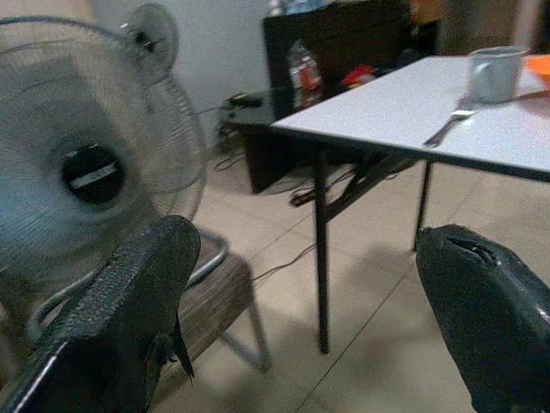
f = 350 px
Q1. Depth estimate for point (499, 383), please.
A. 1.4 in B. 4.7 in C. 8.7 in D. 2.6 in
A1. D.

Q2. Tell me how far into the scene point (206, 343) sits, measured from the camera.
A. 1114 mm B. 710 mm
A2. B.

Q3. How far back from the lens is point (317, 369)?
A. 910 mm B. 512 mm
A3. A.

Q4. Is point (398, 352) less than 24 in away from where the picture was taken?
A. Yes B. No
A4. B.

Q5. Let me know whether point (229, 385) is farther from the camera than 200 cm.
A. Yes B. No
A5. B.

